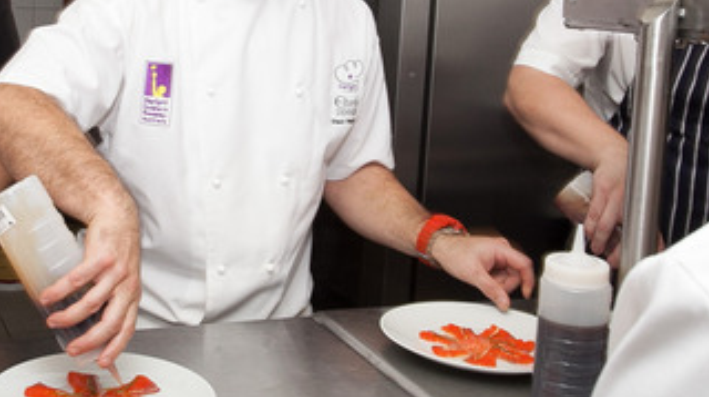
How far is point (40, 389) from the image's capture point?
138 cm

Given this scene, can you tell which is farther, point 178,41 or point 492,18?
point 492,18

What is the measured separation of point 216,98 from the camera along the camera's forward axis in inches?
78.1

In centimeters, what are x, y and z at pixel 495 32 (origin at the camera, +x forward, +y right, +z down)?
(268, 34, -41)

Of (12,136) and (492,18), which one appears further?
(492,18)

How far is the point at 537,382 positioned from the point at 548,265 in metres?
0.18

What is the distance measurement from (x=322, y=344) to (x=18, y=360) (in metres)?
0.47

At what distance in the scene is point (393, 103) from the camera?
2.61m

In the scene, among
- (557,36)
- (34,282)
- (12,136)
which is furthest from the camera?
(557,36)

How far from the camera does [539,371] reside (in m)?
1.35

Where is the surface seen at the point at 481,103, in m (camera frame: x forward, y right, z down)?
(2.72, 0.31, -0.24)

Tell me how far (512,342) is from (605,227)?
0.34 m

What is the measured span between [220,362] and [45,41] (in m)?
0.68

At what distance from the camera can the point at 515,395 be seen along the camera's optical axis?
62.6 inches

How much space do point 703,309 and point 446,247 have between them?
1.31 m

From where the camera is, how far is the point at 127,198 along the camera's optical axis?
1.49 metres

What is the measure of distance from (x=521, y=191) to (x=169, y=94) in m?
1.17

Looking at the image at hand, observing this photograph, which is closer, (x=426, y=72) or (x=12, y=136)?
(x=12, y=136)

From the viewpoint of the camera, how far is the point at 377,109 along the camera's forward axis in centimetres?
220

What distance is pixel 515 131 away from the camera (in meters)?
2.77

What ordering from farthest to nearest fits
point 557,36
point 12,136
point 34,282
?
point 557,36, point 12,136, point 34,282

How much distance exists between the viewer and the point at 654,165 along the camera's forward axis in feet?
3.78

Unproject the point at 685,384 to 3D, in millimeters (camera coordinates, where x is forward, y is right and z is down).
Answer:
(569, 164, 93)
